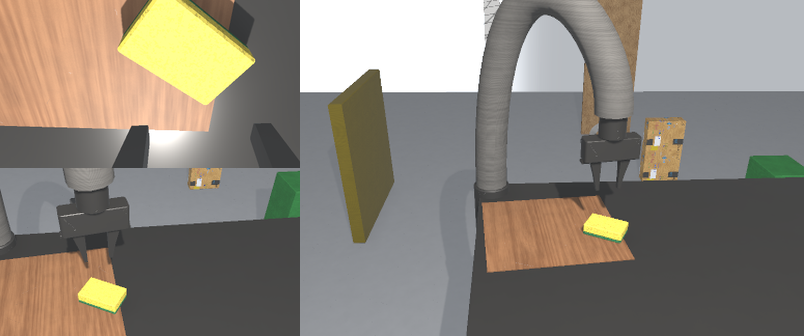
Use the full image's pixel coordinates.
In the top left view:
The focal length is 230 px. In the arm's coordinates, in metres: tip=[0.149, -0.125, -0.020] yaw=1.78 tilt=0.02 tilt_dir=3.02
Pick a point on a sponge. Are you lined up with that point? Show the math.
Sponge: pixel (184, 45)
Spot straight below the gripper: (188, 44)
Offset right in the image: about -0.002 m
Offset up in the image: about -0.001 m
Image right, in the arm's axes = (cos(yaw), sin(yaw)) = (cos(1.78), sin(1.78)) = (-0.208, 0.978)
Image up, in the arm's axes = (-sin(yaw), cos(yaw)) = (-0.978, -0.208)
Move = offset right * image right + offset up * image up = -0.002 * (-0.208, 0.978) + (-0.001) * (-0.978, -0.208) = (0.001, -0.002) m
New position = tip + move = (0.149, -0.125) + (0.001, -0.002) = (0.150, -0.127) m
Distance to move = sqrt(0.001^2 + (-0.002)^2) = 0.002 m
Lined up (within 0.02 m)? 0.002 < 0.02, so yes
